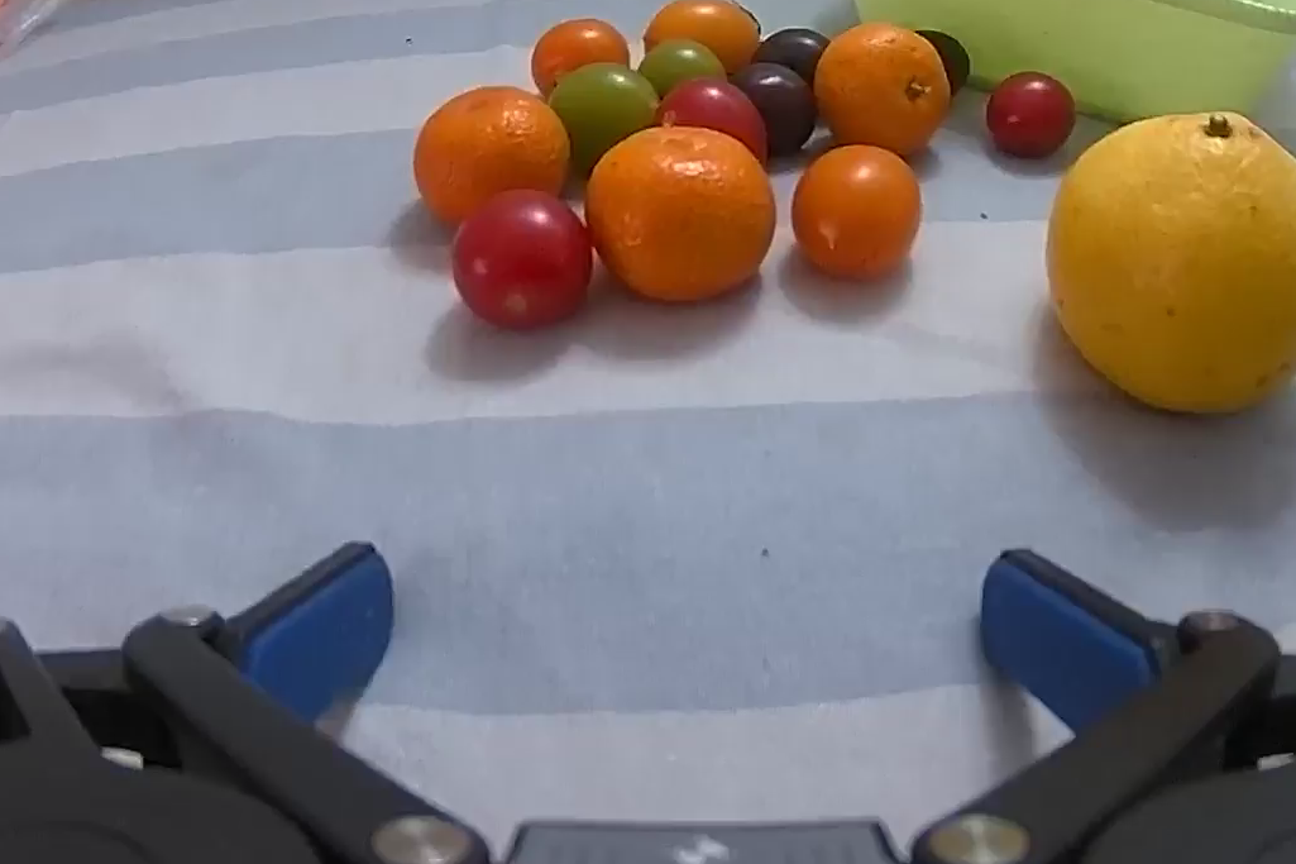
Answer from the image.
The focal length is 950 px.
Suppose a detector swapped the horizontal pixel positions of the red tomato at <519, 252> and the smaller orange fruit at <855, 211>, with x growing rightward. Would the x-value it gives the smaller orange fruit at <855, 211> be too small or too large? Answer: Too small
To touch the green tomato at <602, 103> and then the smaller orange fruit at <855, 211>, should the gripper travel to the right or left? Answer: Right
